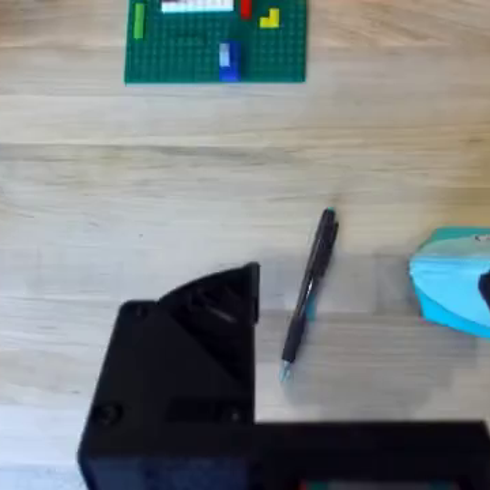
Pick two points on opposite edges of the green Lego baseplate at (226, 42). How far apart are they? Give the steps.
Physical span ≈ 16.2 cm
Edge pixels: (125, 42), (306, 42)
Span in the image = 306 - 125 = 181 px
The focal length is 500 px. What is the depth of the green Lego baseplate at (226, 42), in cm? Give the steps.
Distance from the camera = focal length × physical span / span in the image = 500 × 16.2 / 181 = 44.8 cm
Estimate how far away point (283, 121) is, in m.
0.427
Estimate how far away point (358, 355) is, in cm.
39.5
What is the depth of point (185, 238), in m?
0.420
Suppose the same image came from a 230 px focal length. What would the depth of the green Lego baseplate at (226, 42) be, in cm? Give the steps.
Distance from the camera = focal length × physical span / span in the image = 230 × 16.2 / 181 = 20.6 cm
